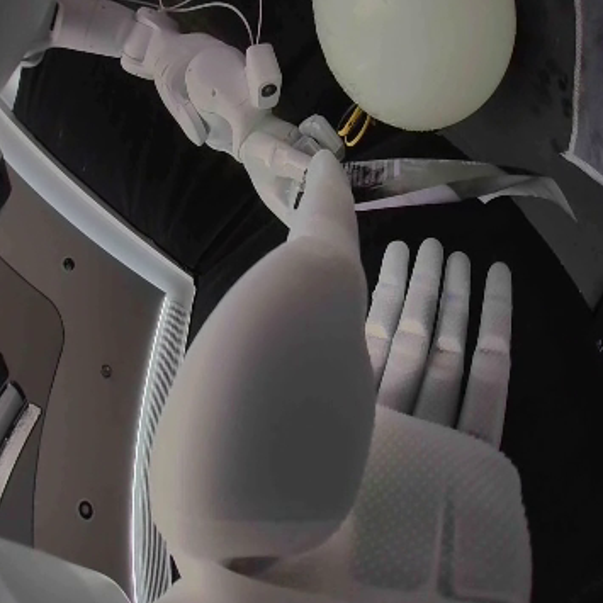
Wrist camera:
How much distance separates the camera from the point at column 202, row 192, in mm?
1294
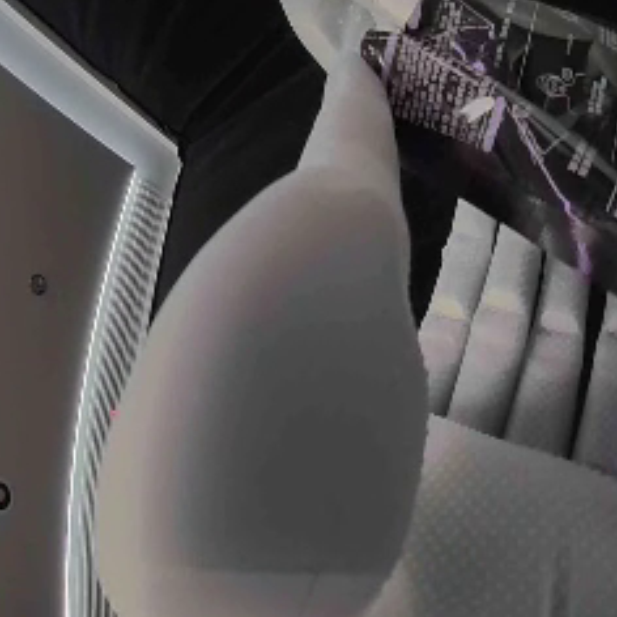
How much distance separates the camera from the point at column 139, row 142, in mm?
1493
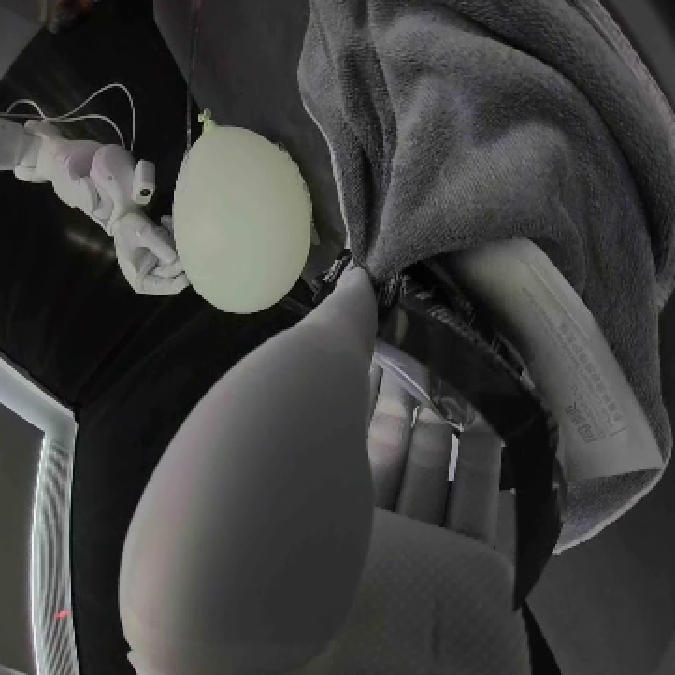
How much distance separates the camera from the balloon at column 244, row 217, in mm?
215
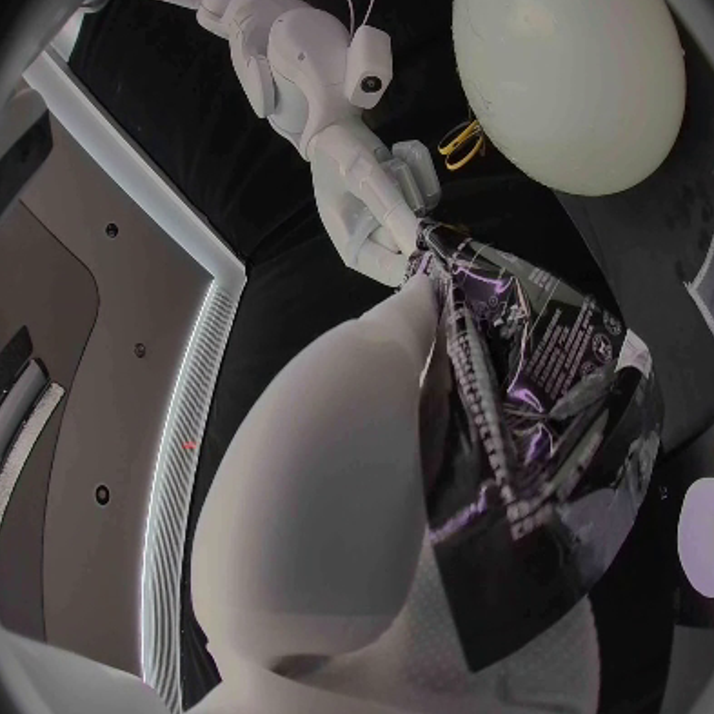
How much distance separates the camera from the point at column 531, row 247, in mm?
571
